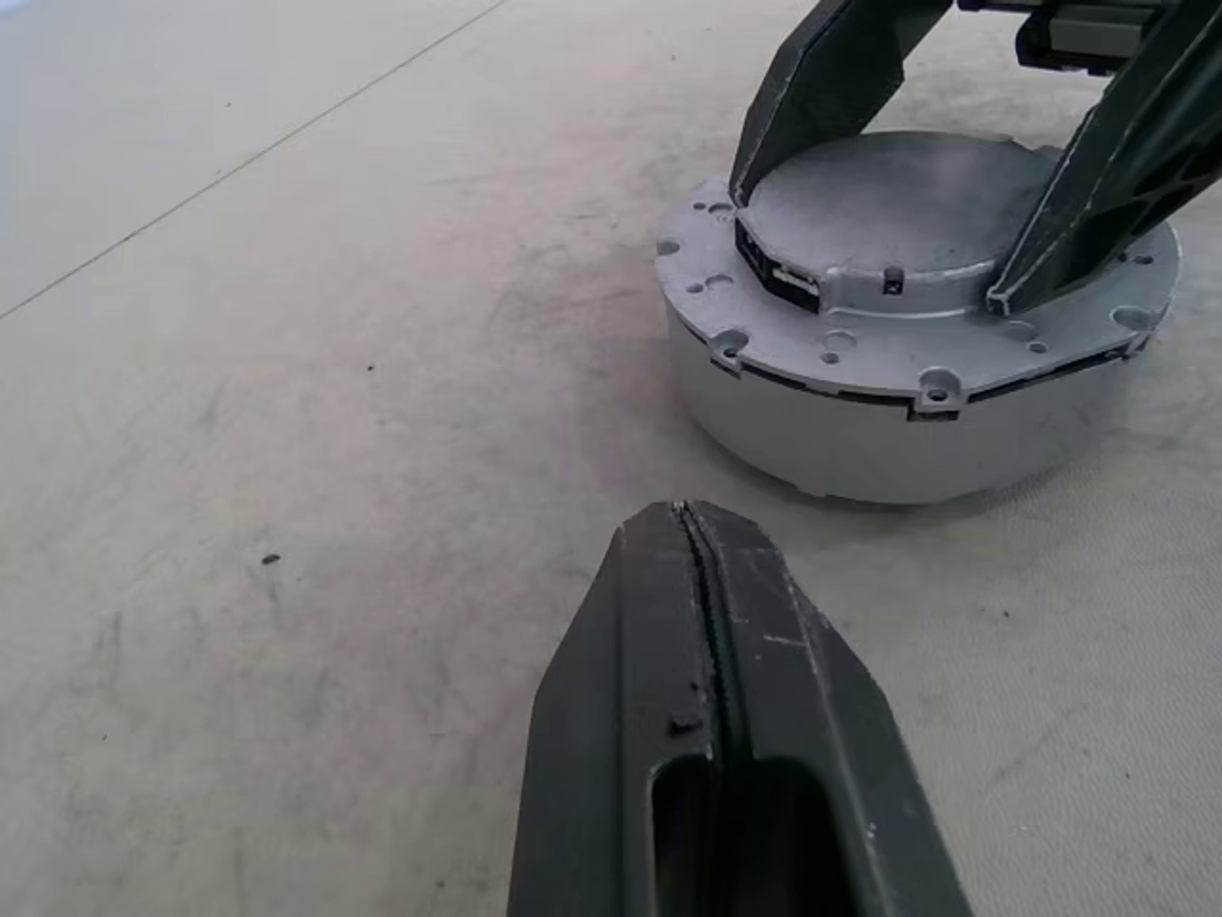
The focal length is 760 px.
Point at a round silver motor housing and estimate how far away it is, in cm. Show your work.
Location: (842, 354)
Edge pixels: (672, 356), (1177, 272)
Apparent size = sqrt((1177 - 672)^2 + (356 - 272)^2) = 512 px
Physical size ≈ 8.5 cm
Distance from the camera = focal length * physical size / apparent size = 760 * 8.5 / 512 = 12.6 cm
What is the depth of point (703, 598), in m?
0.071
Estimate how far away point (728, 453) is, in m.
0.147
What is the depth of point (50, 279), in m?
0.244
